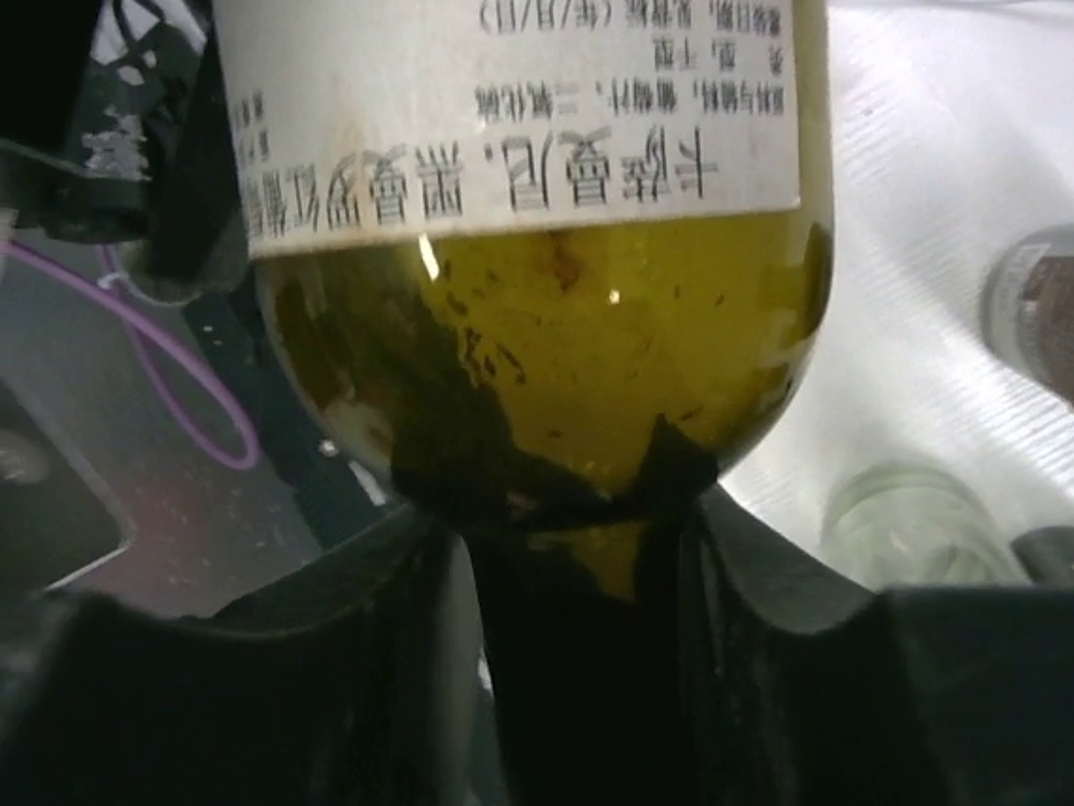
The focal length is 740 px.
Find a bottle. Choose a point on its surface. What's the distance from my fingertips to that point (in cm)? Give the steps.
Where the fingertips would meet: pixel (578, 455), depth ≈ 14.9 cm
Bottle: pixel (531, 127), depth ≈ 7.4 cm
Ahead = object depth - fingertip depth = 7.4 - 14.9 = -7.5 cm
Right of the fingertips ≈ -0.2 cm
Down from the fingertips ≈ -4.3 cm
Distance = √(ahead² + right² + down²) = √((-7.5)² + (-0.2)² + (-4.3)²) = 8.6 cm
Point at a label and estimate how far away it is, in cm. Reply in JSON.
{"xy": [446, 68], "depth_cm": 7.2}
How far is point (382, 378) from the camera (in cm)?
8.2
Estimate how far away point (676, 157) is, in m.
0.078
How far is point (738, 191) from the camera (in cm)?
8.3
